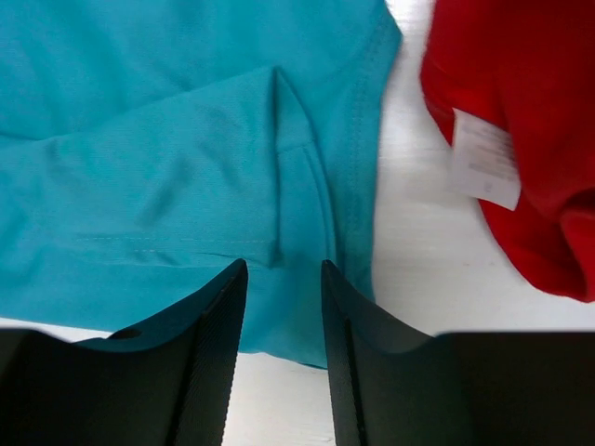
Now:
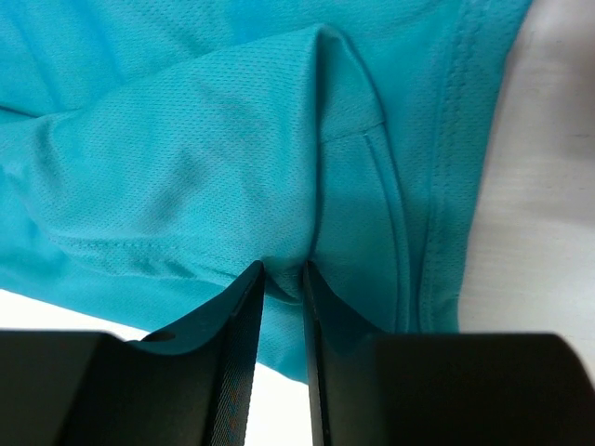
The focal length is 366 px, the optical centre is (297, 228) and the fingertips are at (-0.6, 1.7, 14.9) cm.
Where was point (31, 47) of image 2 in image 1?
[40, 81]
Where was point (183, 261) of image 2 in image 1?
[172, 249]
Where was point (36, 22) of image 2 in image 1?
[47, 60]
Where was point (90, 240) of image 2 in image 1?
[93, 234]
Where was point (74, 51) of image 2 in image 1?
[80, 85]
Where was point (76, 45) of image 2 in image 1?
[83, 80]
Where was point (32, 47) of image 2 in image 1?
[41, 81]
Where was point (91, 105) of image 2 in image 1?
[96, 127]
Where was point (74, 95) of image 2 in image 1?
[77, 121]
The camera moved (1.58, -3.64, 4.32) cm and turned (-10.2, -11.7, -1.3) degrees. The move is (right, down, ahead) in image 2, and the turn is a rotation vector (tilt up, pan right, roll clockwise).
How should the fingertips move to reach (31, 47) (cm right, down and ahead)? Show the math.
Match in image 1: (40, 81)
Lens distortion: small
With the camera's turn undone = (40, 81) rotated by (10.2, 11.7, 1.3) degrees = (126, 16)
Parallax in x = 126 - 31 = 95 px
Pixels from centre = 126 - 297 = -171 px
Depth = (focal length · move right - pixels from centre · move ahead) / parallax = (366 · 1.58 - (-171) · 4.32) / 95 = (578.28 - (-738.72)) / 95 = 1317 / 95 = 13.9 cm
Right of the camera ≈ -10.3 cm
Down from the camera ≈ -7.0 cm
Offset = (right, down, depth) - fingertips = (-10.3, -7.0, 13.9) - (-0.6, 1.7, 14.9) = (-9.7, -8.7, -1.0) cm
Between the fingers? no
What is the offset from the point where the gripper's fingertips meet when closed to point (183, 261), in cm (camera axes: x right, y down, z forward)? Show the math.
Match in image 1: (172, 249)
Lens distortion: small
With the camera's turn undone = (172, 249) rotated by (10.2, 11.7, 1.3) degrees = (251, 182)
Parallax in y = 182 - 261 = -79 px
Pixels from centre = 182 - 228 = -46 px
Depth = (focal length · move down - pixels from centre · move ahead) / parallax = (366 · (-3.64) - (-46) · 4.32) / (-79) = (-1332.24 - (-198.72)) / (-79) = -1133.52 / (-79) = 14.3 cm
Right of the camera = (x - centre x) · depth / focal length = (183 - 297) · 14.3 / 366 = -4.5 cm
Down from the camera = (y - centre y) · depth / focal length = (261 - 228) · 14.3 / 366 = 1.3 cm
Offset = (right, down, depth) - fingertips = (-4.5, 1.3, 14.3) - (-0.6, 1.7, 14.9) = (-3.9, -0.4, -0.6) cm
Between the fingers? maybe
